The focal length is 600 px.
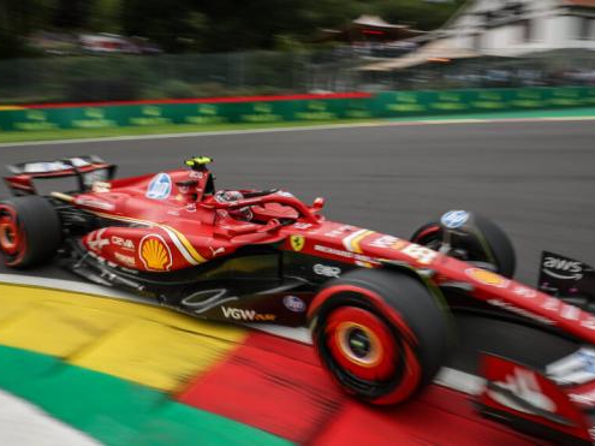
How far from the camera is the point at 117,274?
16.0 feet

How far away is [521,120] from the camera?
51.4ft

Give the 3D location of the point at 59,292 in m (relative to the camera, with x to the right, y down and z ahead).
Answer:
(-1.95, 0.57, 4.98)

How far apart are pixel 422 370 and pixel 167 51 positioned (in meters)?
29.7

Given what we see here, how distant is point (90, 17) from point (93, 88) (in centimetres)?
2920

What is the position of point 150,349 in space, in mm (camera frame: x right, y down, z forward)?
(-974, 840, 4015)

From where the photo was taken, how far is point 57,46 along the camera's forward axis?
97.2ft

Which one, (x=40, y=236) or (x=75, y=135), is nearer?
(x=40, y=236)

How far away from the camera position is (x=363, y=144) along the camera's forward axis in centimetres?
1221

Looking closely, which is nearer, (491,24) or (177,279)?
(177,279)

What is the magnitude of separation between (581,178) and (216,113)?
982cm

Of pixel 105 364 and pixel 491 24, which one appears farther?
pixel 491 24

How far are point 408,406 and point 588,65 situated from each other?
20680 millimetres

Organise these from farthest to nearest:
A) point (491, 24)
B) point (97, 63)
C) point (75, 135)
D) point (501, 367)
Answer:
1. point (491, 24)
2. point (97, 63)
3. point (75, 135)
4. point (501, 367)

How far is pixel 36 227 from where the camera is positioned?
5.30m

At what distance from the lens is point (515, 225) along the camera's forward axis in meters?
6.71

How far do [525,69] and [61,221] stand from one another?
18.1 m

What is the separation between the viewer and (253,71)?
63.0 feet

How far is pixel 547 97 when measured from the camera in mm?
18655

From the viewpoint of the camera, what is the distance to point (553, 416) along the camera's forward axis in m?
2.65

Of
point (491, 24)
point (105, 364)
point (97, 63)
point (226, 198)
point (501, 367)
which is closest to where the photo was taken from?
point (501, 367)

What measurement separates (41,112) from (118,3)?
722 inches

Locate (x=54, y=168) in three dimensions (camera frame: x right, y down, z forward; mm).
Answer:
(-2372, -529, 5947)
